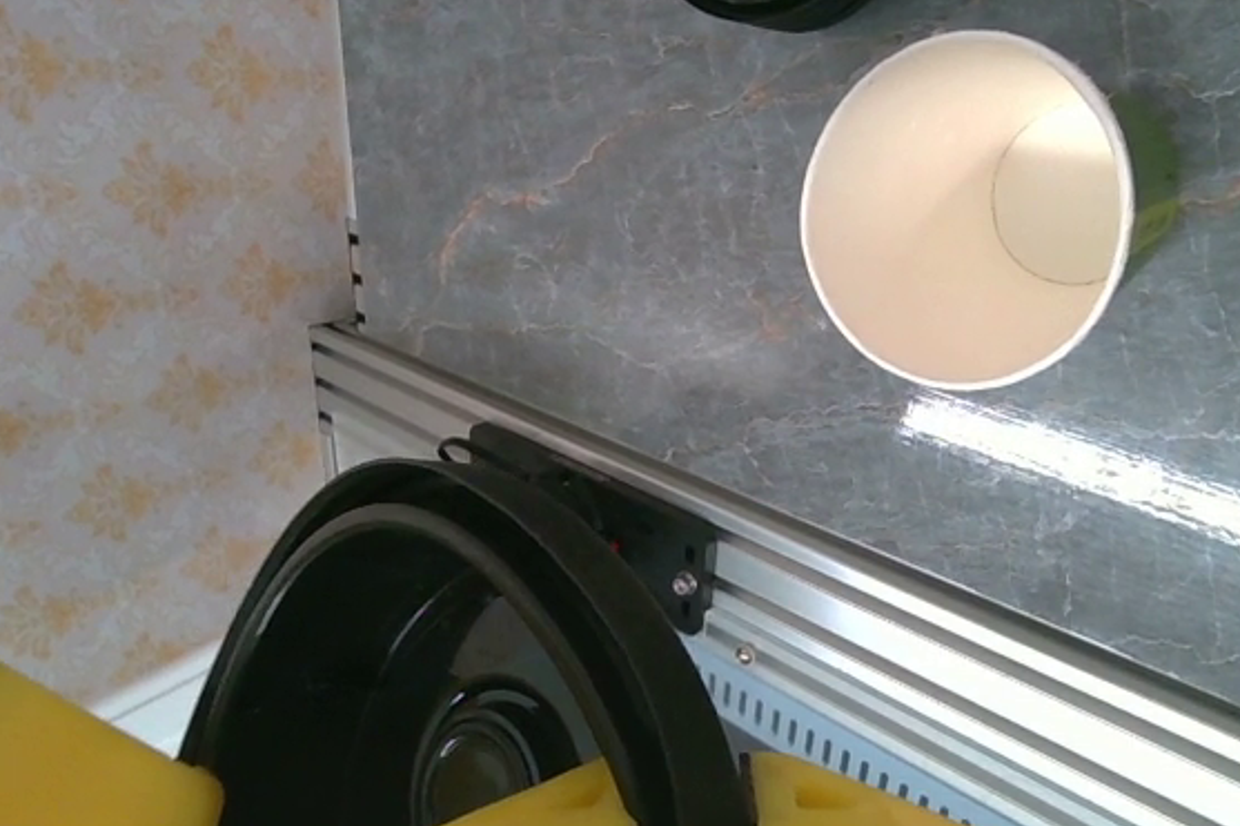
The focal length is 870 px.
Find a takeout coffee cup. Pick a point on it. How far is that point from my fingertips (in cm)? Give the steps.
Where the fingertips would meet: at (711, 787), depth ≈ 9.3 cm
Takeout coffee cup: at (982, 201), depth ≈ 31.1 cm
Ahead = object depth − fingertip depth = 31.1 − 9.3 = 21.8 cm
Right of the fingertips ≈ 9.8 cm
Down from the fingertips ≈ -12.8 cm
Straight-line distance = √(ahead² + right² + down²) = √(21.8² + 9.8² + (-12.8)²) = 27.1 cm
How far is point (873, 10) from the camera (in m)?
0.327
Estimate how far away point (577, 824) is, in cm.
7.3
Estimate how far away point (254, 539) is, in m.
0.707
